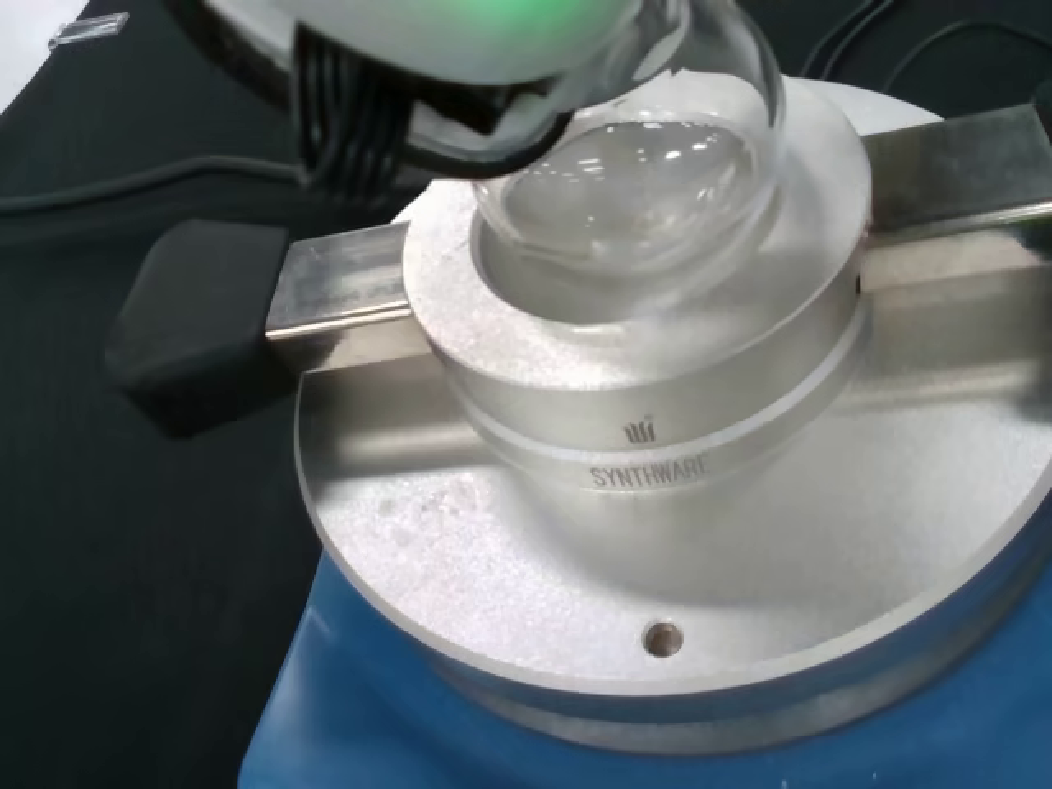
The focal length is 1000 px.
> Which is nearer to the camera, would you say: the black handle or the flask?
the flask
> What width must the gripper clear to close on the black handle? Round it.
0.03 m
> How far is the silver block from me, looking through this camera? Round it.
0.15 m
